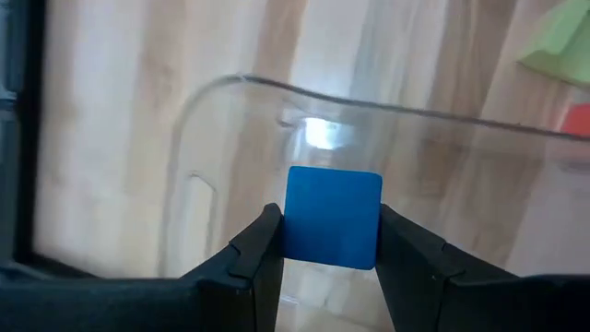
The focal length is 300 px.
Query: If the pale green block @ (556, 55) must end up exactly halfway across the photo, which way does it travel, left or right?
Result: left
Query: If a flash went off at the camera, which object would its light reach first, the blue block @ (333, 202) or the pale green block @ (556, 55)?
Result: the blue block
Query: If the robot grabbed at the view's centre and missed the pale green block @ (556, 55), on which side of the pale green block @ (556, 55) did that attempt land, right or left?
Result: left
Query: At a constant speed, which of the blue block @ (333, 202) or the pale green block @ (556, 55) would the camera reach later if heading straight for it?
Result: the pale green block
